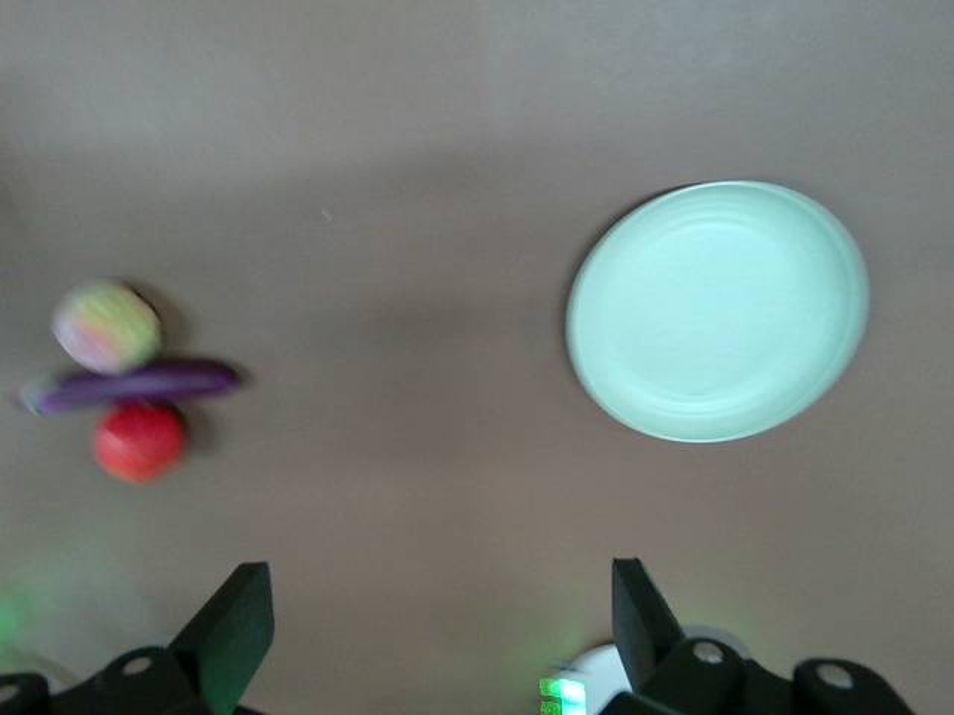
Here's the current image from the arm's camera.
Query: how about the green plate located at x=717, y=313, up or down from the gripper's centerline in the gripper cam? Reply in plain English.
Result: Up from the camera's view.
Query: To center the gripper on the green plate, go left or right? Reply in plain English.
Result: Right.
Query: Is the gripper going to be short of the green plate even after moving 20 cm in the direction it points? True or false?
Result: True
